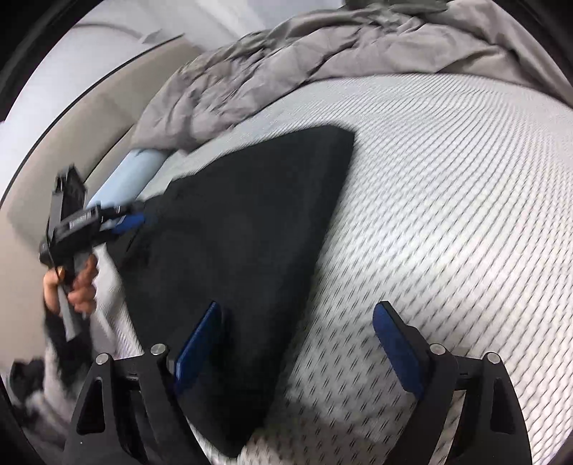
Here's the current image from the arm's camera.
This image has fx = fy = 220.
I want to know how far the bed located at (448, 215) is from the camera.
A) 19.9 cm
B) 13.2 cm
B)
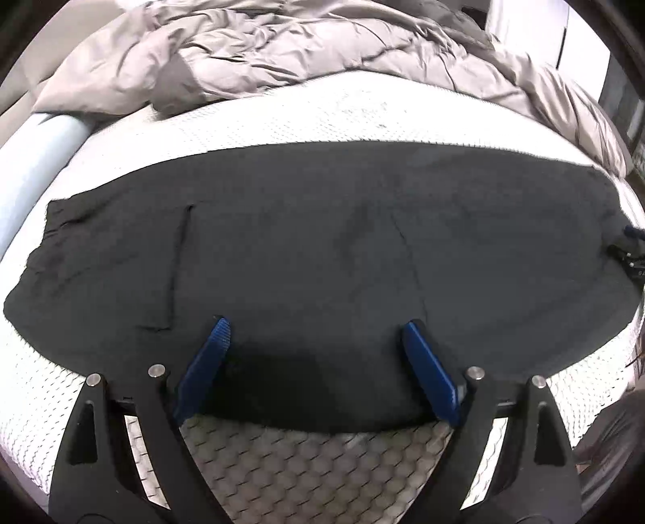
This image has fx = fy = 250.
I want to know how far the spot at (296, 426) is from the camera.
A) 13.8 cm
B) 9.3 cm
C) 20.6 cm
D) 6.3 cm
B)
